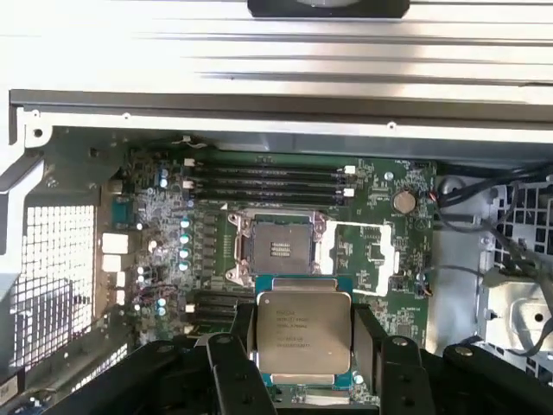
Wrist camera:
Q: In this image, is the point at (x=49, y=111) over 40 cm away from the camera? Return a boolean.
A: false
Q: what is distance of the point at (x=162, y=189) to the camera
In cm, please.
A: 33.2 cm
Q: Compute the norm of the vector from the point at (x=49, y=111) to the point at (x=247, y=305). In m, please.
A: 0.148 m
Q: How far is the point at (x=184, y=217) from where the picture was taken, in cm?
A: 33.0 cm
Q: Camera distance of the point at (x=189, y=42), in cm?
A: 17.9 cm
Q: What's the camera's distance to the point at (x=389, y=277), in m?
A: 0.295 m
